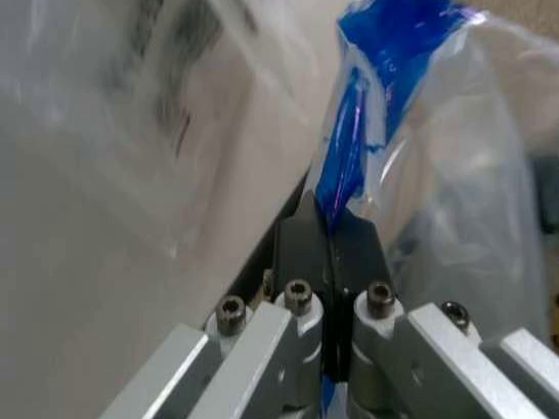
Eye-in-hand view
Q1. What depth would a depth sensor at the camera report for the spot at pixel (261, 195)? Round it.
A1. That's 48 cm.

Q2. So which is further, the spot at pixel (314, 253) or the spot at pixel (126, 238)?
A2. The more distant is the spot at pixel (126, 238).

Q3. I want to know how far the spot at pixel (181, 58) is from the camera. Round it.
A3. Maybe 31 cm.

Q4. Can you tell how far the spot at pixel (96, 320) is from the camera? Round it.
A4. Estimated at 37 cm.

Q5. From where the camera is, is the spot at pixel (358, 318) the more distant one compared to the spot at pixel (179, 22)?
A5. nope

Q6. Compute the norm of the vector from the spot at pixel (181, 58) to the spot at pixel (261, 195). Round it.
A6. They're about 20 cm apart.

